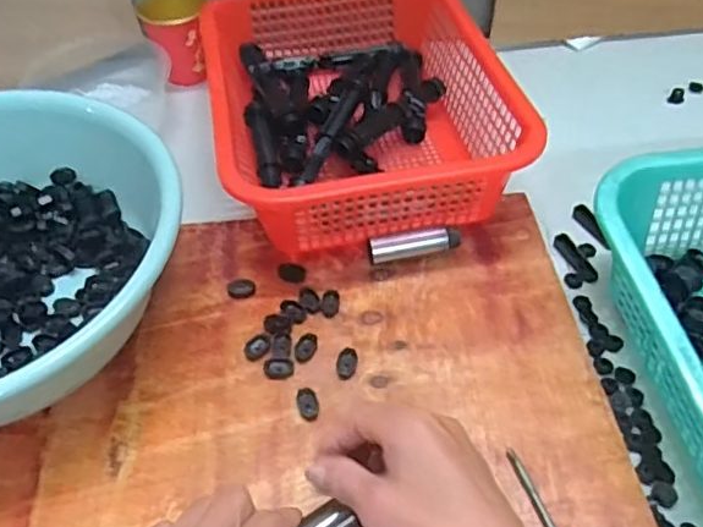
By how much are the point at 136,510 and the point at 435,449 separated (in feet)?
0.661

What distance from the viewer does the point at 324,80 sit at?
70.6cm

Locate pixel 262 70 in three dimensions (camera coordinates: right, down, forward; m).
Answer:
(-0.091, -0.197, 0.690)

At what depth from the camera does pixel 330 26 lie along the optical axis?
2.404 feet

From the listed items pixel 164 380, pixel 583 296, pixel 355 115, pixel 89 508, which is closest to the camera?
pixel 89 508

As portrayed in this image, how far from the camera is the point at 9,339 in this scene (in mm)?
500

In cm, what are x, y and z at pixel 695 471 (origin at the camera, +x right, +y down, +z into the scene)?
(22.2, 13.5, 44.5)

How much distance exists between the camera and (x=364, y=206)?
0.526 m

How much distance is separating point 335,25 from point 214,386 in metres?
0.433

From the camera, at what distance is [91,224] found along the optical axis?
559mm

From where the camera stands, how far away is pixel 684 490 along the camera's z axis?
447 millimetres

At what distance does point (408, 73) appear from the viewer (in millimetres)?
695

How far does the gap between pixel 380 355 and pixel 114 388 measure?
192 millimetres

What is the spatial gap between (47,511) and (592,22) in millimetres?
716

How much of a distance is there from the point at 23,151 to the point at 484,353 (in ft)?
1.372

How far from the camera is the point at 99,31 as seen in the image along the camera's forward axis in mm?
703

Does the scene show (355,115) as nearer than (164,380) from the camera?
No

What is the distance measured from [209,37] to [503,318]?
0.372 metres

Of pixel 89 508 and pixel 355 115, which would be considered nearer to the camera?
pixel 89 508

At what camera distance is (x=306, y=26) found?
2.387 feet

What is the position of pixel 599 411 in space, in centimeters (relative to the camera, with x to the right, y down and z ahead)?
(17.0, 10.1, 46.9)

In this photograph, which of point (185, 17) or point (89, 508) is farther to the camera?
point (185, 17)

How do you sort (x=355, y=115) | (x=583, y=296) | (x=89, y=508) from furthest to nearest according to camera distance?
1. (x=355, y=115)
2. (x=583, y=296)
3. (x=89, y=508)
